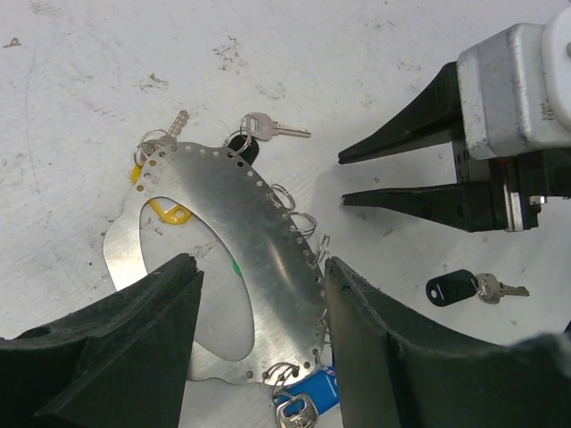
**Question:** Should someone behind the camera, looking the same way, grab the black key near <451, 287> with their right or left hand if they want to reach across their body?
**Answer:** left

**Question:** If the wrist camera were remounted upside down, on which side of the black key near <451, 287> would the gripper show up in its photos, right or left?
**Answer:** right

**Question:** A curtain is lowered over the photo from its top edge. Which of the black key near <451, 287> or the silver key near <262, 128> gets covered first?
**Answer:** the silver key

